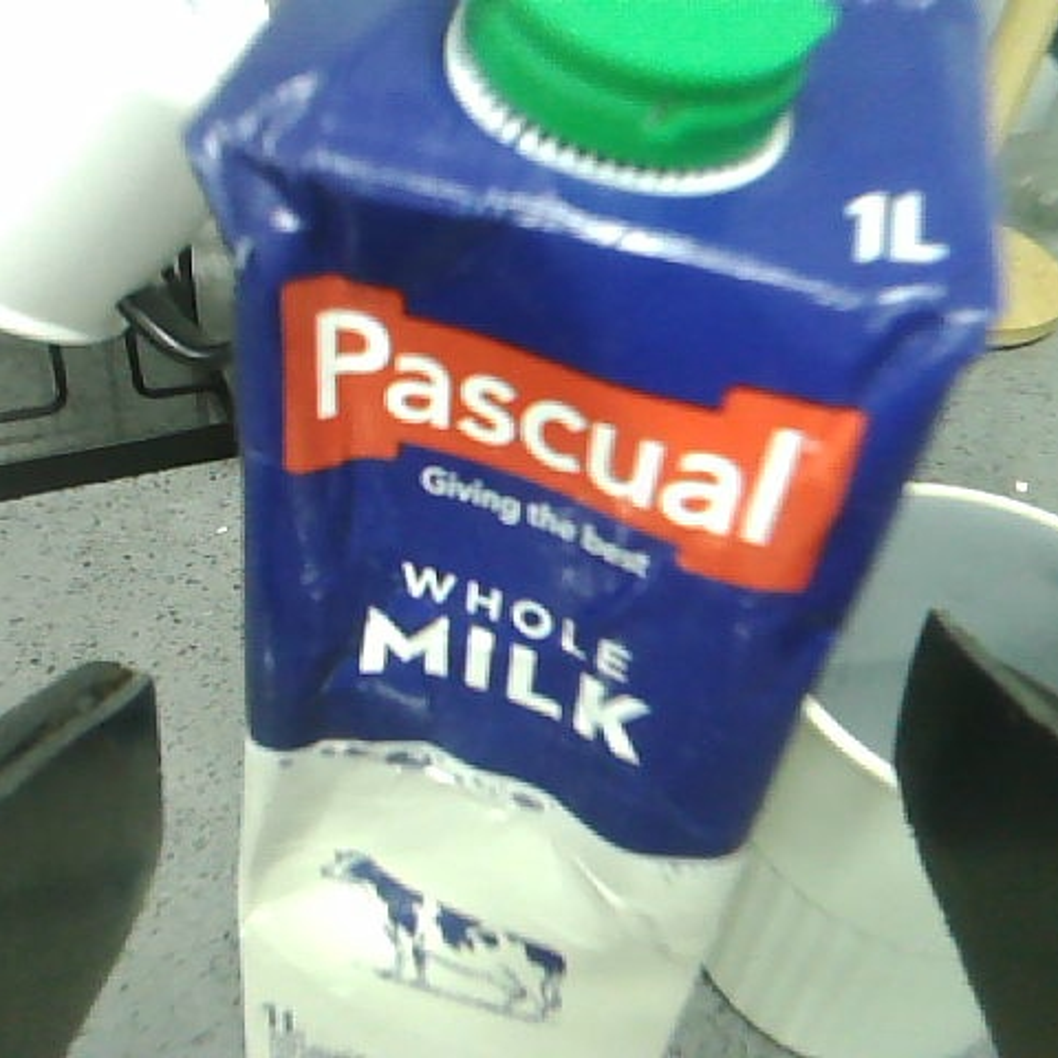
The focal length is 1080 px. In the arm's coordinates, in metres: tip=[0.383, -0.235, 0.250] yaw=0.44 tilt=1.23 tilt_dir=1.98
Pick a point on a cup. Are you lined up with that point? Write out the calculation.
Cup: pixel (840, 904)
Going straight down, the gripper lands at: (476, 1009)
Gap right in the picture ≈ 0.065 m
Gap up in the picture ≈ 0.031 m
Picture right, in the arm's axes = (cos(yaw), sin(yaw)) = (cos(0.44), sin(0.44)) = (0.905, 0.426)
Picture up, in the arm's axes = (-sin(yaw), cos(yaw)) = (-0.426, 0.905)
Move = gap right * picture right + gap up * picture up = 0.065 * (0.905, 0.426) + 0.031 * (-0.426, 0.905) = (0.046, 0.056) m
Goal = tip + move = (0.383, -0.235) + (0.046, 0.056) = (0.429, -0.179) m
Distance to move = sqrt(0.046^2 + 0.056^2) = 0.072 m
Lined up (within 0.02 m)? 0.072 >= 0.02, so no
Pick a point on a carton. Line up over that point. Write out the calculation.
Carton: pixel (574, 549)
Going straight down, the gripper lands at: (476, 1009)
Gap right in the picture ≈ 0.000 m
Gap up in the picture ≈ 0.008 m
Picture right, in the arm's axes = (cos(yaw), sin(yaw)) = (cos(0.44), sin(0.44)) = (0.905, 0.426)
Picture up, in the arm's axes = (-sin(yaw), cos(yaw)) = (-0.426, 0.905)
Move = gap right * picture right + gap up * picture up = 0.000 * (0.905, 0.426) + 0.008 * (-0.426, 0.905) = (-0.003, 0.007) m
Goal = tip + move = (0.383, -0.235) + (-0.003, 0.007) = (0.380, -0.228) m
Distance to move = sqrt((-0.003)^2 + 0.007^2) = 0.008 m
Lined up already (within 0.02 m)? 0.008 < 0.02, so yes
